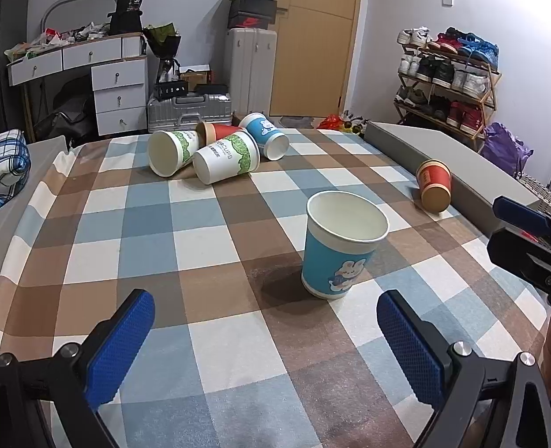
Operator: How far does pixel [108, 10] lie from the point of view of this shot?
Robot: 114.6 cm
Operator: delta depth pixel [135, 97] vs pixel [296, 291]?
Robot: 108.7 cm
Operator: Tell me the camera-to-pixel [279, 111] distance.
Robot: 219.5 cm
